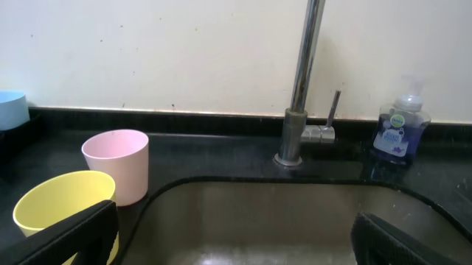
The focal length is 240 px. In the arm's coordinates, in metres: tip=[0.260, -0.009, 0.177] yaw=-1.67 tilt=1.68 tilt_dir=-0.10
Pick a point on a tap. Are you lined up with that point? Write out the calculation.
Tap: at (304, 73)
Going straight down, the gripper lands: below the picture
Error right in the picture ≈ 0.071 m
Error up in the picture ≈ 0.242 m
Picture right, in the arm's axes = (cos(yaw), sin(yaw)) = (cos(-1.67), sin(-1.67)) = (-0.099, -0.995)
Picture up, in the arm's axes = (-sin(yaw), cos(yaw)) = (0.995, -0.099)
Move = error right × picture right + error up × picture up = 0.071 × (-0.099, -0.995) + 0.242 × (0.995, -0.099) = (0.234, -0.095) m
Goal = tip + move = (0.260, -0.009) + (0.234, -0.095) = (0.494, -0.104) m
Length of the move = √(0.234² + (-0.095)²) = 0.253 m
Lined up (within 0.02 m)? 0.253 ≥ 0.02, so no
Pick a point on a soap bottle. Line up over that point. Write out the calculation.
Soap bottle: at (400, 129)
Going straight down, the gripper lands: below the picture
Error right in the picture ≈ 0.222 m
Error up in the picture ≈ 0.252 m
Picture right, in the arm's axes = (cos(yaw), sin(yaw)) = (cos(-1.67), sin(-1.67)) = (-0.099, -0.995)
Picture up, in the arm's axes = (-sin(yaw), cos(yaw)) = (0.995, -0.099)
Move = error right × picture right + error up × picture up = 0.222 × (-0.099, -0.995) + 0.252 × (0.995, -0.099) = (0.229, -0.246) m
Goal = tip + move = (0.260, -0.009) + (0.229, -0.246) = (0.489, -0.255) m
Length of the move = √(0.229² + (-0.246)²) = 0.336 m
Lined up to begin with (within 0.02 m)? 0.336 ≥ 0.02, so no
